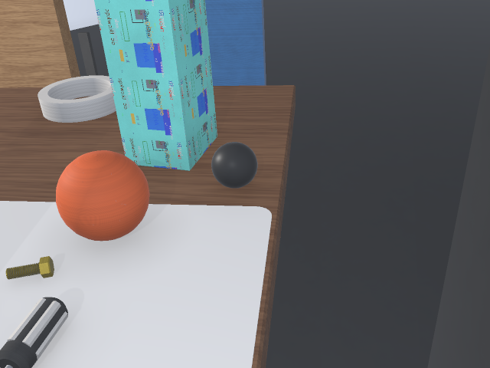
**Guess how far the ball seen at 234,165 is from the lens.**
The photo places the ball seen at 234,165 at a depth of 409 millimetres.

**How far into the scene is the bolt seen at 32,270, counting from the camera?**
The distance between the lens and the bolt seen at 32,270 is 339 millimetres.

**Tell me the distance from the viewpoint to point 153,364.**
From where the picture was taken, point 153,364 is about 275 millimetres away.

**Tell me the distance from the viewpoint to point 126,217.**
From the viewpoint of this photo, point 126,217 is 348 millimetres away.

